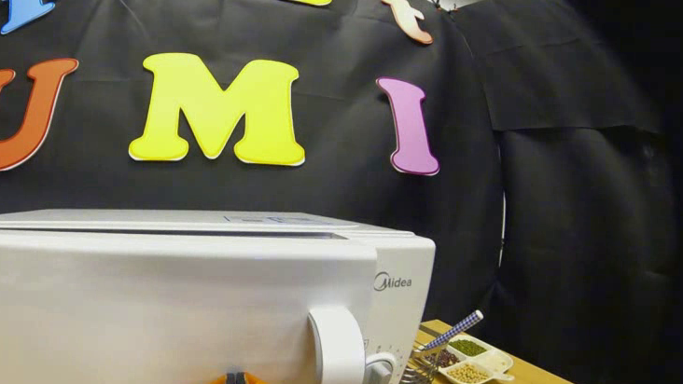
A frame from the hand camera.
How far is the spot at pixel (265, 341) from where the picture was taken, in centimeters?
12.1 cm
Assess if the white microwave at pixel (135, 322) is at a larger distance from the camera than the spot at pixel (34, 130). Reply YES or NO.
NO
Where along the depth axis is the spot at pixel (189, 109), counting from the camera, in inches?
20.0 in
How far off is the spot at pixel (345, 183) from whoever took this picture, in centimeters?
62.7 cm
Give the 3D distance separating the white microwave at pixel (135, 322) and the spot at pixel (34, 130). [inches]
22.5 in
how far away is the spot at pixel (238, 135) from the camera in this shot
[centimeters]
54.8 cm
